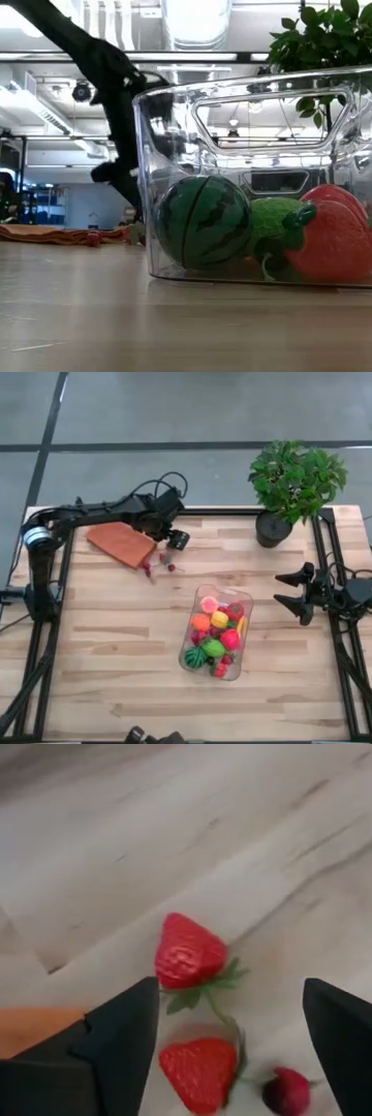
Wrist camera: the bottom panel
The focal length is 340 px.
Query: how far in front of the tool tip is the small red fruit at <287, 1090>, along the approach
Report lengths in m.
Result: Approximately 0.027 m
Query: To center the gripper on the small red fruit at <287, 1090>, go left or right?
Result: Right
